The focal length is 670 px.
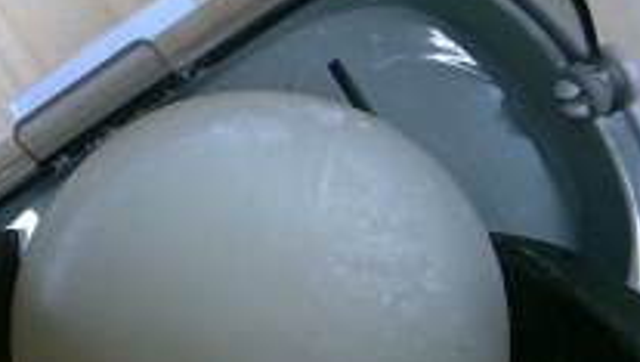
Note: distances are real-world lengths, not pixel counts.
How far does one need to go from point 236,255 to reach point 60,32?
9.1 centimetres

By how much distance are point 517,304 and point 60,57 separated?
0.339ft

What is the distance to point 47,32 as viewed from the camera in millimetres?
139

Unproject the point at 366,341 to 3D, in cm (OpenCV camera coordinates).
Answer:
(0.5, 1.8, 7.6)

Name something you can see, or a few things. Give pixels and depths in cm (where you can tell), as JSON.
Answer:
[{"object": "grey oval dish", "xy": [619, 171]}, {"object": "white egg-shaped ball", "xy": [261, 338], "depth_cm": 7.4}]

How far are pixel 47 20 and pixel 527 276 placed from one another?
10.7 cm

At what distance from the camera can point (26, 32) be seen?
0.138 m

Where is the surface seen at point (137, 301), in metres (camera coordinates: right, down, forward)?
(-0.020, 0.013, 0.071)

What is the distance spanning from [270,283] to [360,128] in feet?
0.066

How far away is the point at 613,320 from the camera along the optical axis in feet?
0.253

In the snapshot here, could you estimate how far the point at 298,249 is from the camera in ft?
0.241

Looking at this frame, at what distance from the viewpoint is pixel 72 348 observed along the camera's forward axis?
0.237ft

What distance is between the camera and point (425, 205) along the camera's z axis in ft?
0.258

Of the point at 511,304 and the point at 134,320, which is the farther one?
the point at 511,304

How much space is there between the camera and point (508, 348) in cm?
8.7

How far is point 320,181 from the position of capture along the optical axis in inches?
2.92
